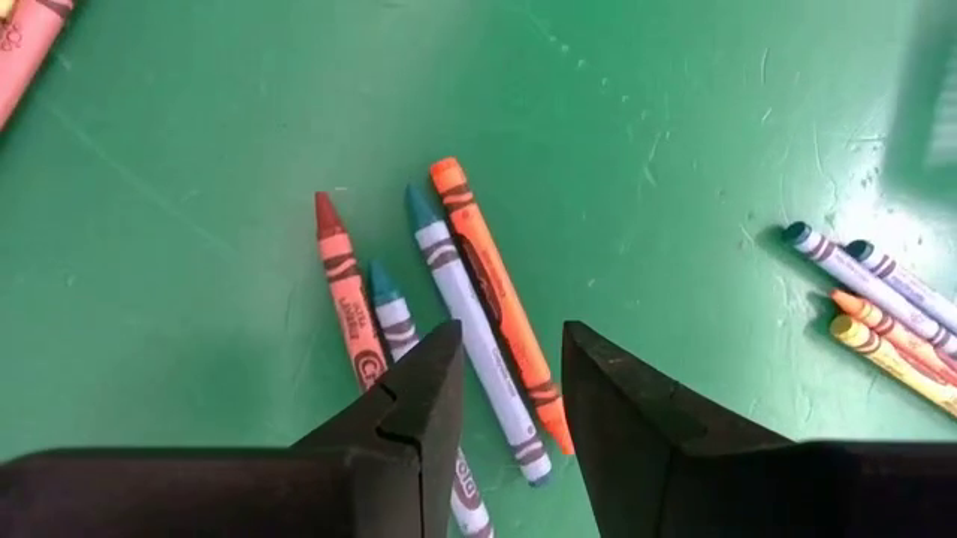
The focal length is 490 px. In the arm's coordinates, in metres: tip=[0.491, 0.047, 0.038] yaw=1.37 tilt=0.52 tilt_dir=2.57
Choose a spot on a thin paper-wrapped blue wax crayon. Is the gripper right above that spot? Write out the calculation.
Thin paper-wrapped blue wax crayon: at (476, 347)
Going straight down, the gripper lands at: (492, 343)
Gap right in the image ≈ -0.005 m
Gap up in the image ≈ -0.002 m
Image right, in the arm's axes = (cos(yaw), sin(yaw)) = (cos(1.37), sin(1.37)) = (0.199, 0.980)
Image up, in the arm's axes = (-sin(yaw), cos(yaw)) = (-0.980, 0.199)
Move = gap right · image right + gap up · image up = -0.005 · (0.199, 0.980) + (-0.002) · (-0.980, 0.199) = (0.001, -0.005) m
Target = tip + move = (0.491, 0.047) + (0.001, -0.005) = (0.492, 0.042) m
Distance to move = √(0.001² + (-0.005)²) = 0.005 m
Lined up (within 0.02 m)? 0.005 < 0.02, so yes
